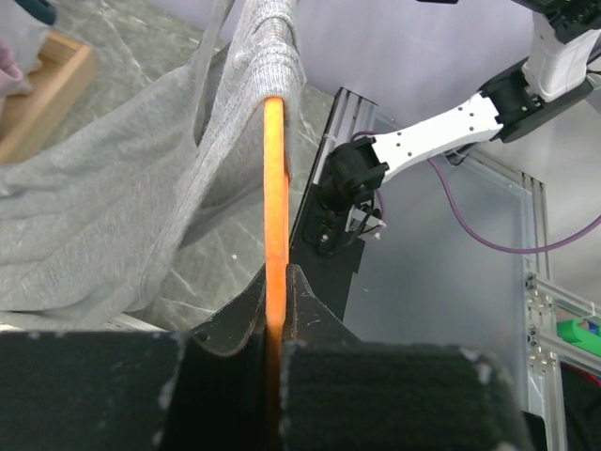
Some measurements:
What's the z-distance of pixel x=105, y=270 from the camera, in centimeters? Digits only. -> 43.3
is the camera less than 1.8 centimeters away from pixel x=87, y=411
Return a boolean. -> false
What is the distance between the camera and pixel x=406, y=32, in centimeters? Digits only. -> 67.4
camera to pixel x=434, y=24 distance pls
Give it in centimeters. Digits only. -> 65.0
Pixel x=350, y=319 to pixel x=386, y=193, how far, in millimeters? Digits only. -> 272
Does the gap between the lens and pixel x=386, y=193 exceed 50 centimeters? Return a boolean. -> true
